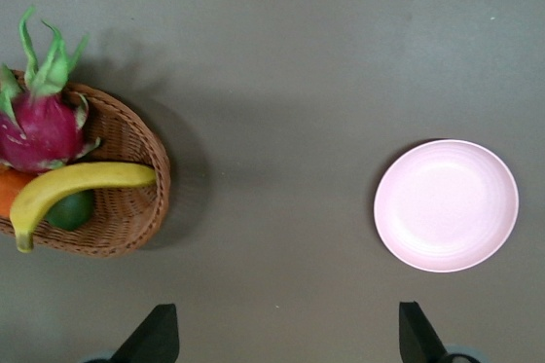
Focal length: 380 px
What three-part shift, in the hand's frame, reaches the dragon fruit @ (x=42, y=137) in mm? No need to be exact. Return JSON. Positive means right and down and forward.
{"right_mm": -315, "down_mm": -68, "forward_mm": 300}

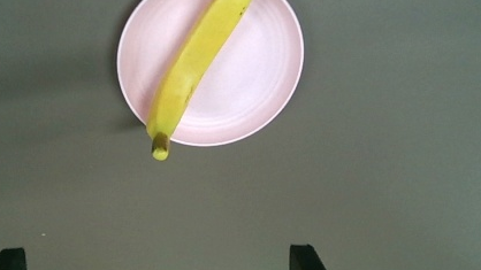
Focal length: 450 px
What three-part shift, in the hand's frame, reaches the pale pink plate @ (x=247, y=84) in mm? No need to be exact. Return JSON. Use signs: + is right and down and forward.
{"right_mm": 81, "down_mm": -28, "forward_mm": 343}

